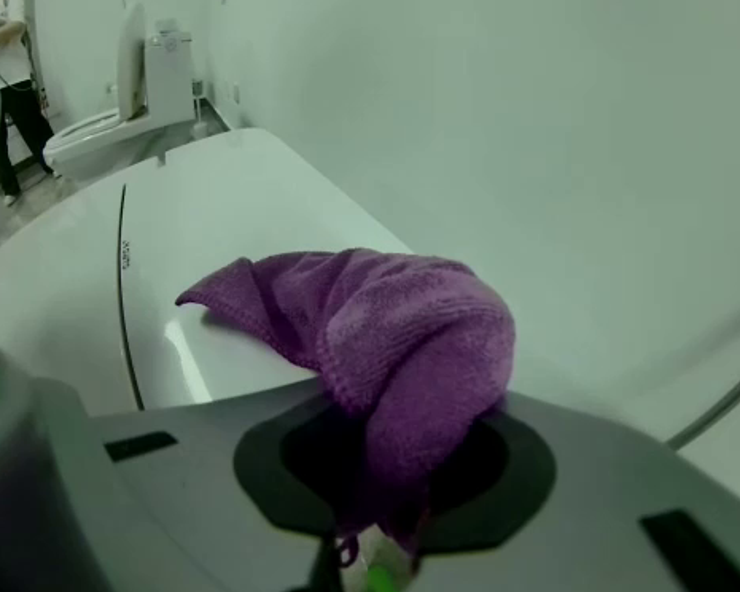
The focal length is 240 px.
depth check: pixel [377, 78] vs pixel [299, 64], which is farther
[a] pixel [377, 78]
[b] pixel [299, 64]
b
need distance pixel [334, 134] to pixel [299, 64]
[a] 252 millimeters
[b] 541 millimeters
a
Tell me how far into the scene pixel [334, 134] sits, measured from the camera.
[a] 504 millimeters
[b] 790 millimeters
a
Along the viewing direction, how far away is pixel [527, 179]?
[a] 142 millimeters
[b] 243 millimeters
b
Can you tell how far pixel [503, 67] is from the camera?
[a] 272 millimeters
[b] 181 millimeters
b
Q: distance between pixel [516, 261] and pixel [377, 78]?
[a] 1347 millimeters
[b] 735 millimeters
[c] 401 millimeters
c
